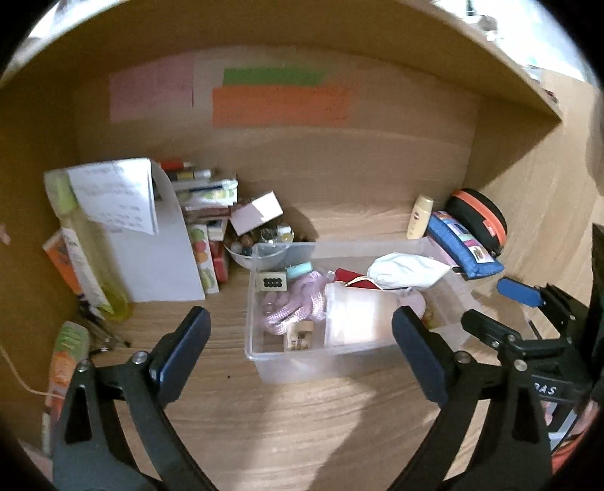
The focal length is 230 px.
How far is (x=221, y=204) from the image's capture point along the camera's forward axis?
0.254m

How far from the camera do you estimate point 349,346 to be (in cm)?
17.9

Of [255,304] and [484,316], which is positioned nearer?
[484,316]

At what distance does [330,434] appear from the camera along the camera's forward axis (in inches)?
6.62

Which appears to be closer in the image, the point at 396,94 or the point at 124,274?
the point at 124,274

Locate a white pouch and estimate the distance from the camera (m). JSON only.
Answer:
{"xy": [403, 270], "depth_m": 0.255}

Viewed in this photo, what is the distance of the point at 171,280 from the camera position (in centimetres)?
27.6

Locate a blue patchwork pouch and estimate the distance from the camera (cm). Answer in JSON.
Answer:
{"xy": [464, 241], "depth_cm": 34.5}

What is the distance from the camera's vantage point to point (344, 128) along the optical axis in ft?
1.102

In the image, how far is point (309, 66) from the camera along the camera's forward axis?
0.879 ft

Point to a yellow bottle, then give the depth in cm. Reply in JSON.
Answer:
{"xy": [421, 216], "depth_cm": 41.0}

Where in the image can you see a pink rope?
[298, 301]

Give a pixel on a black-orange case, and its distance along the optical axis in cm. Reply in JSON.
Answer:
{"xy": [479, 215], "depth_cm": 34.0}

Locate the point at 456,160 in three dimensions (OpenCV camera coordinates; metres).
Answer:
(0.336, -0.183, 0.400)

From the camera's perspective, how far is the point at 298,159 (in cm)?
35.2

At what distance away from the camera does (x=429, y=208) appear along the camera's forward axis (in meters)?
0.393

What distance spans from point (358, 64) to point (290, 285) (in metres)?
0.347

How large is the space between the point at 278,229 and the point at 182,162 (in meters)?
0.185

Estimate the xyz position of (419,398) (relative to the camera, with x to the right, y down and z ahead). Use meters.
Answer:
(0.131, 0.172, 0.193)

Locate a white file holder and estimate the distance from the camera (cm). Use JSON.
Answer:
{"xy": [162, 249], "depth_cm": 24.8}

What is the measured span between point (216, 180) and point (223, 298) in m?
0.163

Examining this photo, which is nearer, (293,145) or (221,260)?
(221,260)

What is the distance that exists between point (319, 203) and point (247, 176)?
0.133 m
